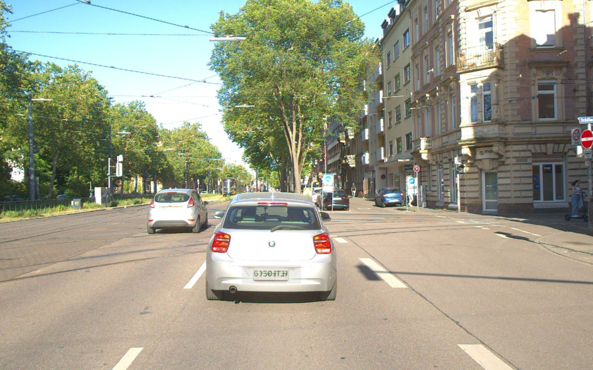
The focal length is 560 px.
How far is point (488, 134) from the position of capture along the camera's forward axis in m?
30.7

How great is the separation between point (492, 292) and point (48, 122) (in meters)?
66.4

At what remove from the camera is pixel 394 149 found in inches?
2101

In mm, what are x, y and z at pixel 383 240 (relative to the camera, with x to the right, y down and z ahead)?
(2380, 1453, 15220)

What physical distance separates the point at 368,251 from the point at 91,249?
22.4 feet

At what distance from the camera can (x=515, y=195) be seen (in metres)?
30.9

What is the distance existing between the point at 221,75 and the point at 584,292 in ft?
140

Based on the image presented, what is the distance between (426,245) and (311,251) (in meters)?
8.33

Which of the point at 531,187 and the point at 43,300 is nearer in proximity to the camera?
the point at 43,300

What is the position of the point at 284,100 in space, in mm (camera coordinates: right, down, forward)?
(-1142, -7795, 53750)

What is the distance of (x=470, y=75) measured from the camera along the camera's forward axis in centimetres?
3152

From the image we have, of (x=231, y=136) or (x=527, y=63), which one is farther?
(x=231, y=136)

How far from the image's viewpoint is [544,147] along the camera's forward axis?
30885mm

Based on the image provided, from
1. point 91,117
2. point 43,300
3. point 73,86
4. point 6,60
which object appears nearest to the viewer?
point 43,300

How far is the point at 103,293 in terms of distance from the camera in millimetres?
7970

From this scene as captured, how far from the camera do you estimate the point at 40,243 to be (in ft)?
50.6

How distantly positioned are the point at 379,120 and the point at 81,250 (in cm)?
4698

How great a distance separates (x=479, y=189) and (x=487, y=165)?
1.45m

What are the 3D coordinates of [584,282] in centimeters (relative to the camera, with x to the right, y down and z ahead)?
(475, 154, 923)

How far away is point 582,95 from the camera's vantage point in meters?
31.0

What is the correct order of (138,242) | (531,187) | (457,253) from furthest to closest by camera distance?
(531,187) → (138,242) → (457,253)

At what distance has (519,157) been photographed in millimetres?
30870

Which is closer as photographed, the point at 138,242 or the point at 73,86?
the point at 138,242
